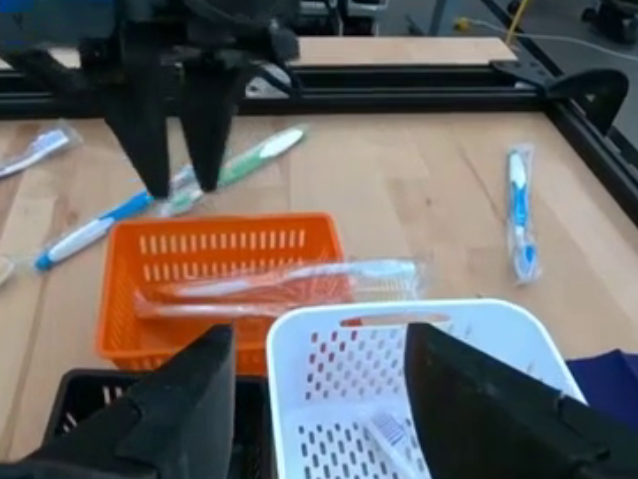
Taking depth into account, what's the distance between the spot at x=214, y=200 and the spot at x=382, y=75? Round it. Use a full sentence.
The spot at x=382, y=75 lies at a distance from the spot at x=214, y=200 of about 26 centimeters.
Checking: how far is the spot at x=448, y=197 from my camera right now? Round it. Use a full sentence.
Relative to the camera, the spot at x=448, y=197 sits at a depth of 52 centimeters.
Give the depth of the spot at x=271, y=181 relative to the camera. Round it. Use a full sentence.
From where the picture was taken, the spot at x=271, y=181 is about 52 centimeters away.
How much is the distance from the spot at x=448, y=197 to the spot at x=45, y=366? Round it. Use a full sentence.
The vector from the spot at x=448, y=197 to the spot at x=45, y=366 has a length of 36 centimeters.
